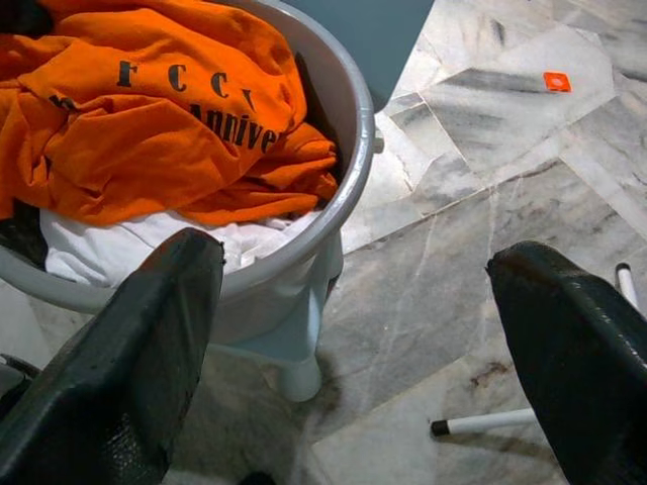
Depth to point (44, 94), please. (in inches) ~10.0 in
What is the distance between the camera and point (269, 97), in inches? ~13.1 in
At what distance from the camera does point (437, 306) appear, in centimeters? ~86.1 cm
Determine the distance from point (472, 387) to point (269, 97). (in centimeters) ~69.8 cm
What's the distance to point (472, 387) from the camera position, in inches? ~31.4 in
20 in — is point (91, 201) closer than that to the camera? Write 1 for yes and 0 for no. 1
